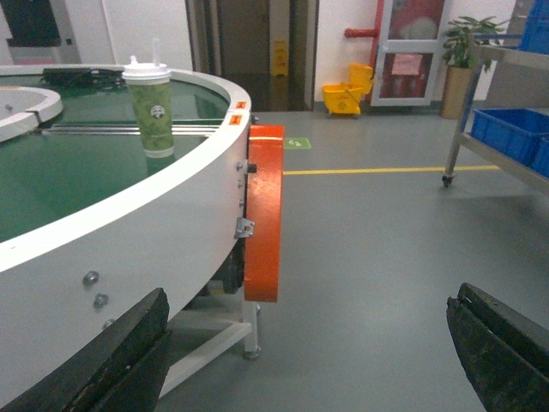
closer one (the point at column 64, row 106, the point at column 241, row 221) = The point at column 241, row 221
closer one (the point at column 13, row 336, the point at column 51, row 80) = The point at column 13, row 336
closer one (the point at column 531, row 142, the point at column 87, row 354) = The point at column 87, row 354
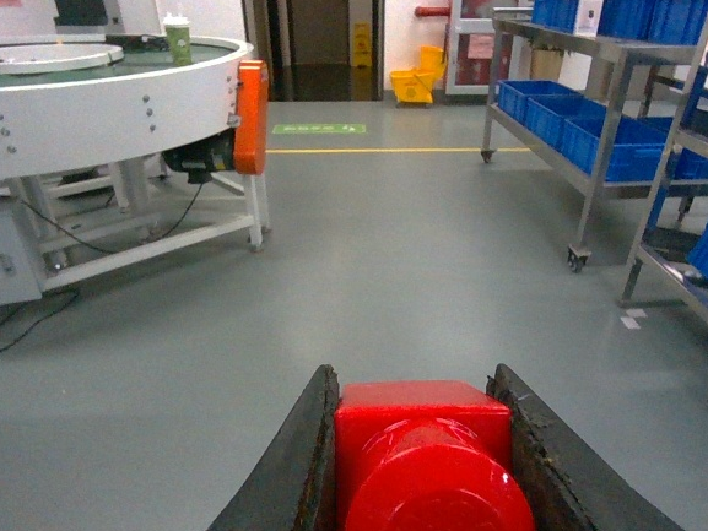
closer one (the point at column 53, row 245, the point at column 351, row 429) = The point at column 351, row 429
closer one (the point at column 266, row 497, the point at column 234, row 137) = The point at column 266, row 497
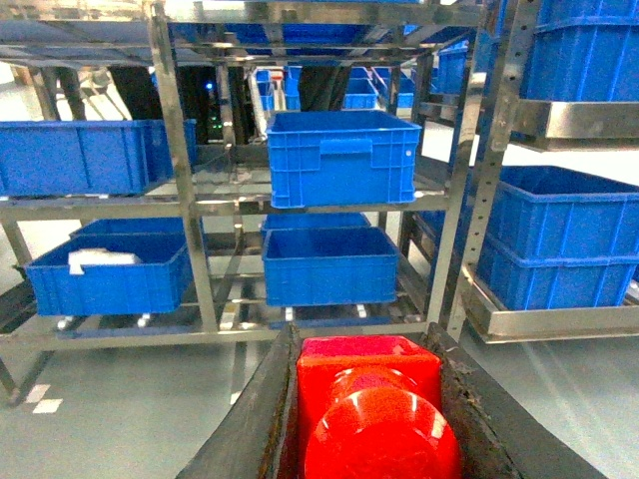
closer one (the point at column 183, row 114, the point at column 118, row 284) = The point at column 183, row 114
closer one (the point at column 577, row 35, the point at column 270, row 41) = The point at column 577, row 35
